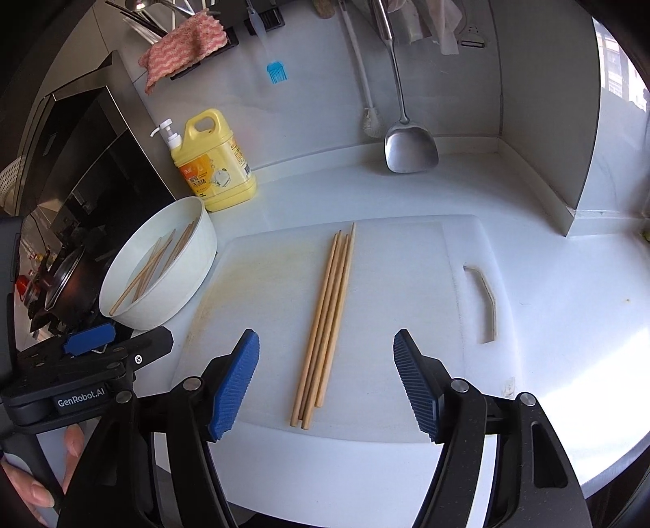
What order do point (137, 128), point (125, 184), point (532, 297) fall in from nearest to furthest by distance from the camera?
point (532, 297) < point (137, 128) < point (125, 184)

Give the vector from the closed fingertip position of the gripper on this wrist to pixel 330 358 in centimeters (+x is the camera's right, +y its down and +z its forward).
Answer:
(0.2, 4.2, 10.2)

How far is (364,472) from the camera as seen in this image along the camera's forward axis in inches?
6.33

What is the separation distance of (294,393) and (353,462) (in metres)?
0.09

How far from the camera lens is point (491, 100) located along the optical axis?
0.32 meters

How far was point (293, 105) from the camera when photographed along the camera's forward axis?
404 millimetres

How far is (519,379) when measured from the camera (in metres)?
0.17

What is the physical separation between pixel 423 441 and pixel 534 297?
200 mm

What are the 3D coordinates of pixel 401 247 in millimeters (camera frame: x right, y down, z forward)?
(91, -36, 296)

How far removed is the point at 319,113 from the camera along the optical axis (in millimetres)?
415

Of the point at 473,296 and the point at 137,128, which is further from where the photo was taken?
the point at 137,128

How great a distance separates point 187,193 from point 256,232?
303 millimetres

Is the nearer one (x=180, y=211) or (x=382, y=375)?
(x=382, y=375)

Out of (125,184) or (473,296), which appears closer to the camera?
(473,296)

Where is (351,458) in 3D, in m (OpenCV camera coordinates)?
(0.021, 0.154, 0.172)

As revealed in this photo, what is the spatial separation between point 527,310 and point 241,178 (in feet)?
1.73

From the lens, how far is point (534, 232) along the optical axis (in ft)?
0.86

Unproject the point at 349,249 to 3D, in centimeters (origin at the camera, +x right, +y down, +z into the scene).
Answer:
(2.9, -3.5, 31.0)

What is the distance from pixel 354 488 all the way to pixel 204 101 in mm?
661

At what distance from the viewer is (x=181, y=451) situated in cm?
4.5

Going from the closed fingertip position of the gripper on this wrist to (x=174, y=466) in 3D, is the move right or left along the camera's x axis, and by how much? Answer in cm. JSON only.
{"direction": "left", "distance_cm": 3.8}

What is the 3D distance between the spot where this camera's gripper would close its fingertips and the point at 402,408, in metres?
0.12

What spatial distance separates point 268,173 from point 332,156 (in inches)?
5.94

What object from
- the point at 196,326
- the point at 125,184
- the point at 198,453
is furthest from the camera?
the point at 125,184

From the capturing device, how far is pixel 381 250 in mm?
300

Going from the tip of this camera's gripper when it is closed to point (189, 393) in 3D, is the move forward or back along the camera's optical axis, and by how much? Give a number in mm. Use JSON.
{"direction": "back", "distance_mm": 62}

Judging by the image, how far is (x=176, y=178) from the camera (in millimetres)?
507
